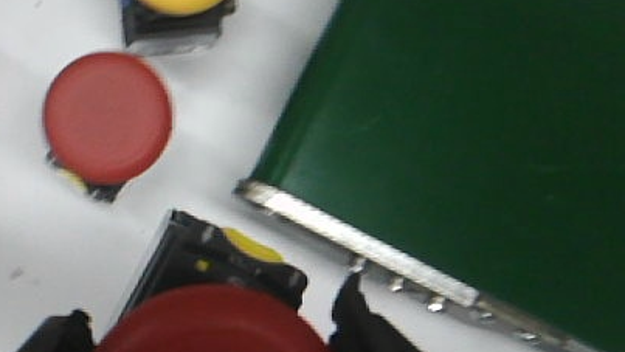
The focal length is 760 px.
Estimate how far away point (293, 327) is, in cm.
10.8
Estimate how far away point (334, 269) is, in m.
0.30
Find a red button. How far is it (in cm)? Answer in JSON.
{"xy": [107, 109], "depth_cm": 22.2}
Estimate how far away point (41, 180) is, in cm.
29.2
